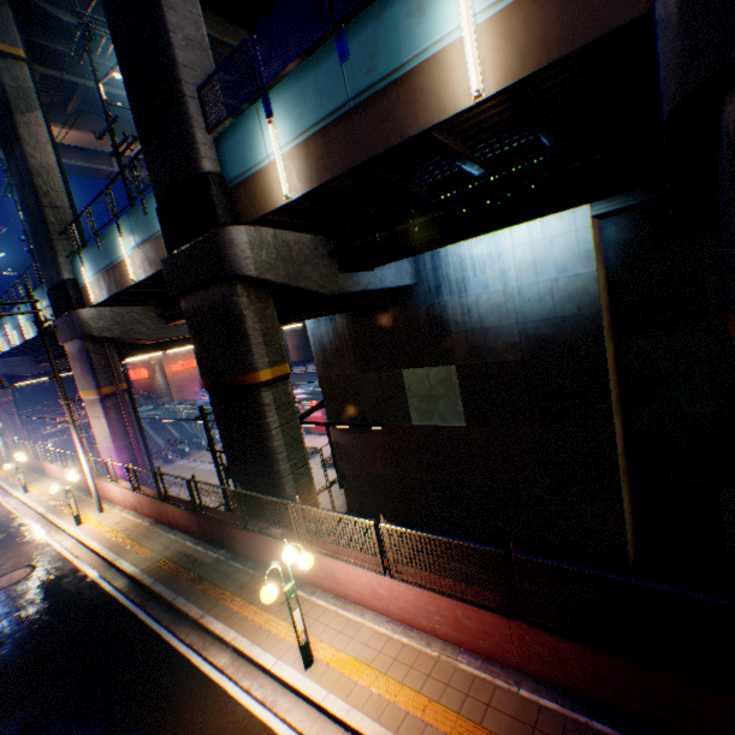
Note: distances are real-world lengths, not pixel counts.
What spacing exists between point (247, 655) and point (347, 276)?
1139cm

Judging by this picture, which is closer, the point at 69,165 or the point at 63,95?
the point at 63,95

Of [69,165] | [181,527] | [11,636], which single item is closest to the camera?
[11,636]

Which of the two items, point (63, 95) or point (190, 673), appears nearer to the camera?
point (190, 673)

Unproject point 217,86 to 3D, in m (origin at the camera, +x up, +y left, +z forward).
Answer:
(8.23, 4.39, 11.32)

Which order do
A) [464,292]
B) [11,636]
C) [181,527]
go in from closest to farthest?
[11,636]
[181,527]
[464,292]

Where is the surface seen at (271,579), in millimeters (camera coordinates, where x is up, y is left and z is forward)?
(-5459, 2483, 9871)

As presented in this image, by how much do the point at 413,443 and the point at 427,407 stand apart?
239cm

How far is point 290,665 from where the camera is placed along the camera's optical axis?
7.20 m

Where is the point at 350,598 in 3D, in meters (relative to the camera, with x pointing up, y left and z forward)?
(-5.10, 0.37, 8.46)

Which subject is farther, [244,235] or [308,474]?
[308,474]

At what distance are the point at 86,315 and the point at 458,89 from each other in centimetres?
2051

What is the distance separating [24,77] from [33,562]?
2241cm

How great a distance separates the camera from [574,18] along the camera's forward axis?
226 inches

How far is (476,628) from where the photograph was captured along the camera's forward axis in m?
6.51

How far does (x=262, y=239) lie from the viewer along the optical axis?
1139 cm

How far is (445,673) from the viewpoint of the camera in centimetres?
646

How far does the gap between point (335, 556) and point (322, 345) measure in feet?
51.1

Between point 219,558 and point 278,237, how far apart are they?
9798 millimetres

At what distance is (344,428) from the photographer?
2341 cm

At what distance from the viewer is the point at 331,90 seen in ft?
27.6

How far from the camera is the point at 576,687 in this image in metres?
5.64

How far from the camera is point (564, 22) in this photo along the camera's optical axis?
229 inches
